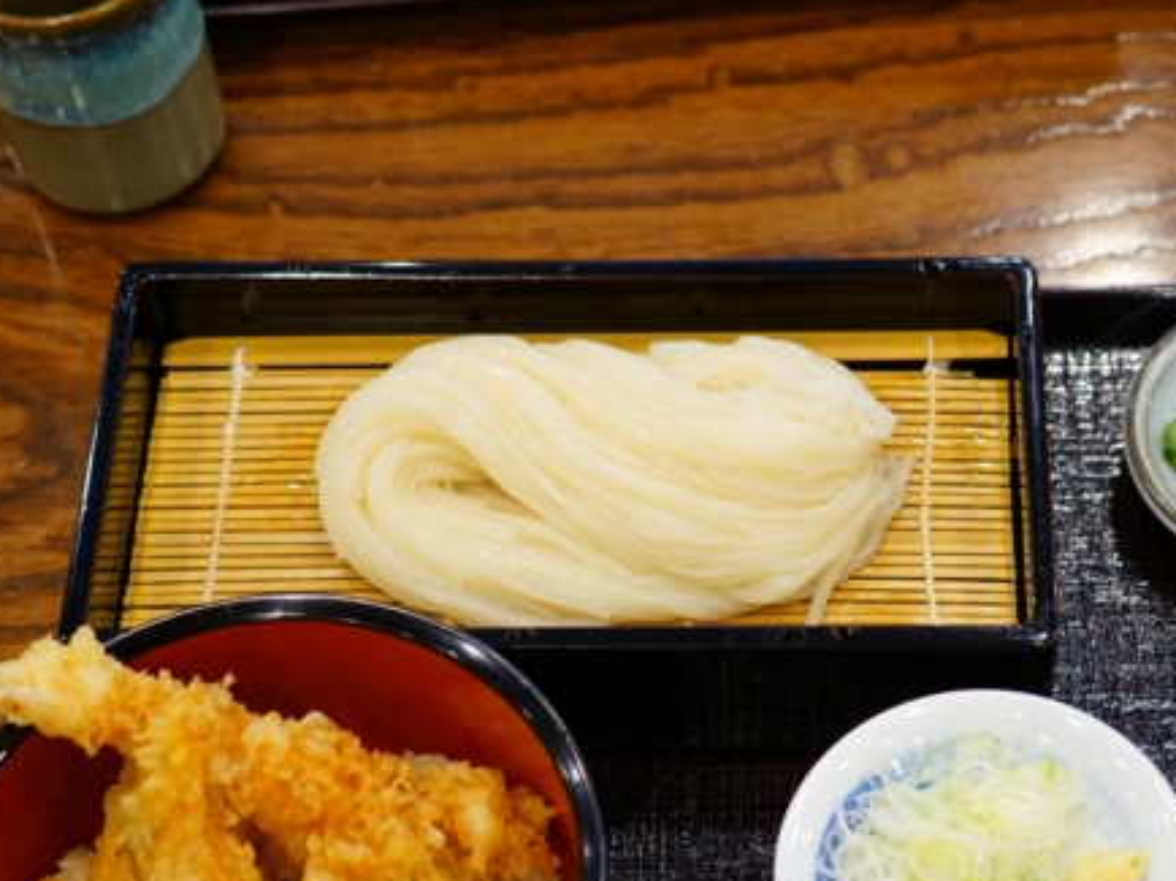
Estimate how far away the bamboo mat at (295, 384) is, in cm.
66.9
